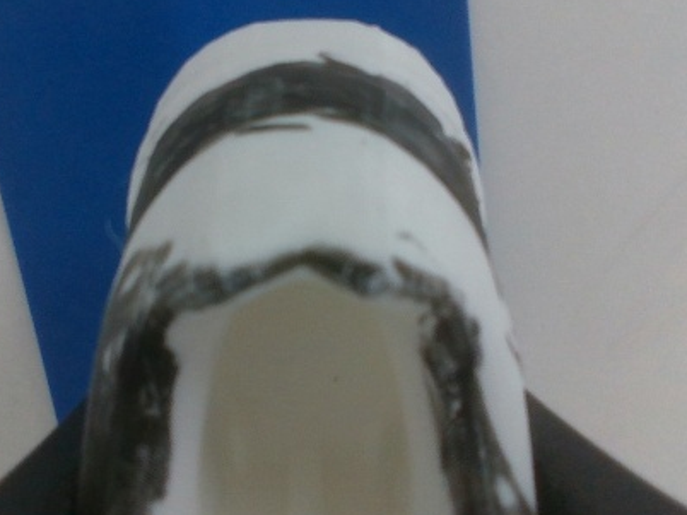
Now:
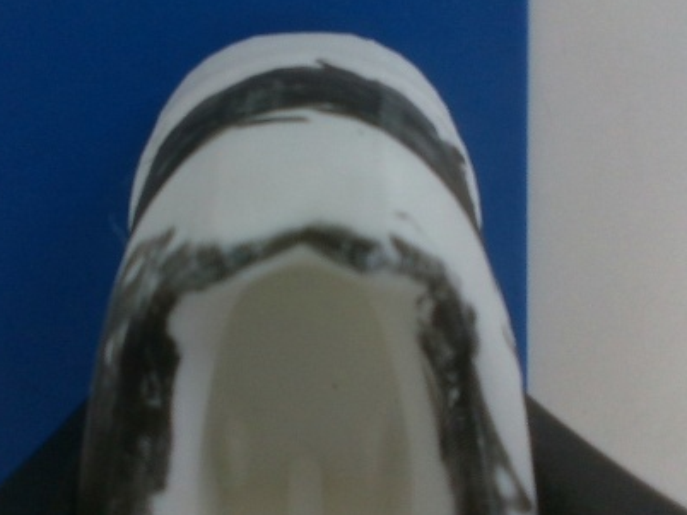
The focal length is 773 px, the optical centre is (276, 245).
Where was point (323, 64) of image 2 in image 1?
[326, 58]
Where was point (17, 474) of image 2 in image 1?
on the gripper
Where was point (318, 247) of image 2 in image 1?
moved
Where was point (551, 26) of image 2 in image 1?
[496, 24]
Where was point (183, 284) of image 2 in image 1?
moved
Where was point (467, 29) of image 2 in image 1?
[432, 31]
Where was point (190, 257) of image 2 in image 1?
moved
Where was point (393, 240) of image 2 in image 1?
moved
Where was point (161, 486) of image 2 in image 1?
moved
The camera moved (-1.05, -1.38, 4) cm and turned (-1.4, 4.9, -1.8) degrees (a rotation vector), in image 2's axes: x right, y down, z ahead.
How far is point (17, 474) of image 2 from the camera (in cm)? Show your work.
In image 1: it moves with the camera, so can't triangulate
Estimated depth ≈ 9.1 cm
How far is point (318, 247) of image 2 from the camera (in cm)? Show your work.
In image 1: it moved, so can't triangulate
Estimated depth ≈ 8.2 cm
